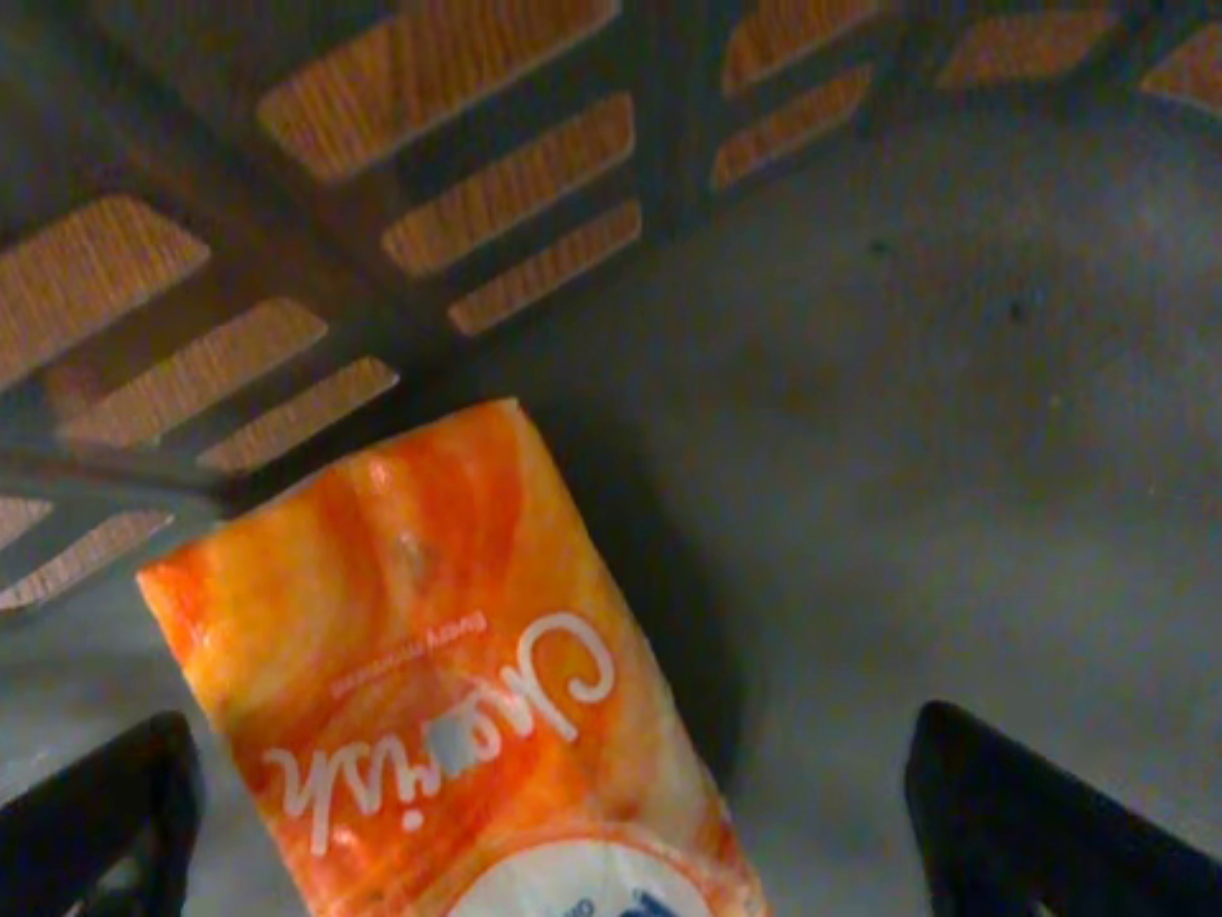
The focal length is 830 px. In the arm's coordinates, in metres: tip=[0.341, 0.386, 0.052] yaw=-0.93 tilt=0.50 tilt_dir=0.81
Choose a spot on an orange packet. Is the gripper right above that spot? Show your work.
Orange packet: at (434, 666)
Going straight down, the gripper lands at: (552, 753)
Gap right in the picture: about -0.012 m
Gap up in the picture: about 0.012 m
Picture right, in the arm's axes = (cos(yaw), sin(yaw)) = (cos(-0.93), sin(-0.93)) = (0.598, -0.802)
Picture up, in the arm's axes = (-sin(yaw), cos(yaw)) = (0.802, 0.598)
Move = gap right * picture right + gap up * picture up = -0.012 * (0.598, -0.802) + 0.012 * (0.802, 0.598) = (0.002, 0.017) m
Goal = tip + move = (0.341, 0.386) + (0.002, 0.017) = (0.343, 0.403) m
Length of the move = sqrt(0.002^2 + 0.017^2) = 0.017 m
Lined up (within 0.02 m)? 0.017 < 0.02, so yes
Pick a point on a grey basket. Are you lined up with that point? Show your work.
Grey basket: at (1017, 383)
Going straight down, the gripper lands at: (552, 753)
Gap right in the picture: about 0.063 m
Gap up in the picture: about 0.046 m
Picture right, in the arm's axes = (cos(yaw), sin(yaw)) = (cos(-0.93), sin(-0.93)) = (0.598, -0.802)
Picture up, in the arm's axes = (-sin(yaw), cos(yaw)) = (0.802, 0.598)
Move = gap right * picture right + gap up * picture up = 0.063 * (0.598, -0.802) + 0.046 * (0.802, 0.598) = (0.075, -0.023) m
Goal = tip + move = (0.341, 0.386) + (0.075, -0.023) = (0.416, 0.363) m
Length of the move = sqrt(0.075^2 + (-0.023)^2) = 0.078 m
Lined up (within 0.02 m)? 0.078 >= 0.02, so no
